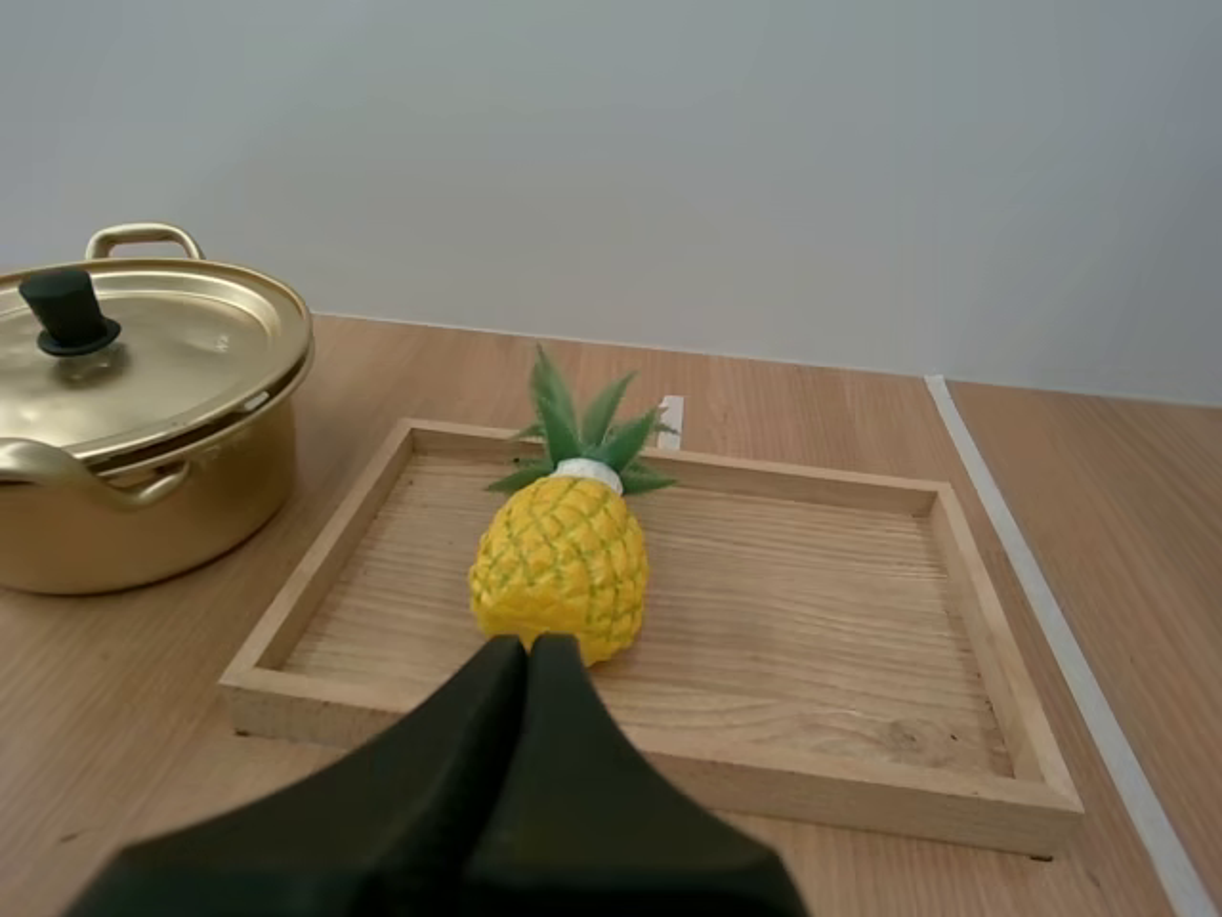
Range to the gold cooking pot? Around 10.8 in.
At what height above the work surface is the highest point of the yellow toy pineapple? Its top is 2.6 in up.
